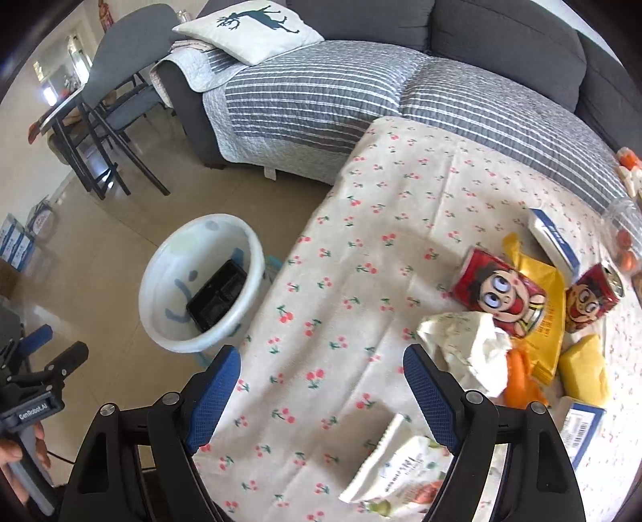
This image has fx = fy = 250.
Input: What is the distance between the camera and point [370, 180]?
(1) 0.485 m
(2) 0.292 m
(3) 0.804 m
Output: (2)
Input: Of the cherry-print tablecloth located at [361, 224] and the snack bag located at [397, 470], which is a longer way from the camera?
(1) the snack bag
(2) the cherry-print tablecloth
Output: (2)
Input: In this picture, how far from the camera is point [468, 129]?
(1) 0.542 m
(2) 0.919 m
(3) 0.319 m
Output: (3)
